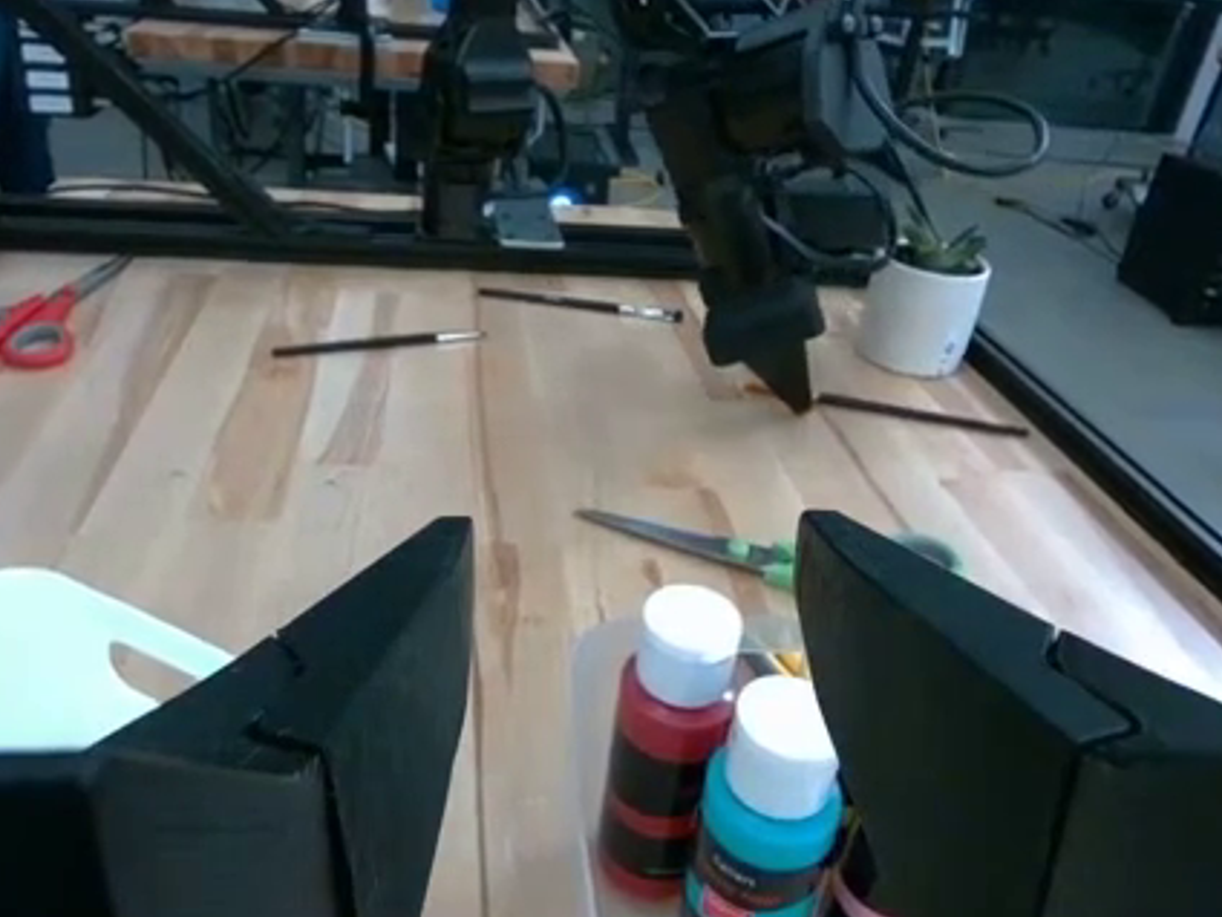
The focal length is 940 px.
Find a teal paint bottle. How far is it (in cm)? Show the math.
Position in the image: (773, 803)
Edges: (705, 797), (838, 823)
Size in pixels = sqrt((838 - 705)**2 + (823 - 797)**2) = 136 px
Actual size ~ 3.3 cm
Depth = focal length * actual size / size in pixels = 940 * 3.3 / 136 = 22.8 cm
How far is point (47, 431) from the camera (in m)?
0.49
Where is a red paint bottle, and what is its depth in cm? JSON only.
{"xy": [675, 673], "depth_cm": 24.2}
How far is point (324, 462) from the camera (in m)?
0.49
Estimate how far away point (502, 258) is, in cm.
73.5
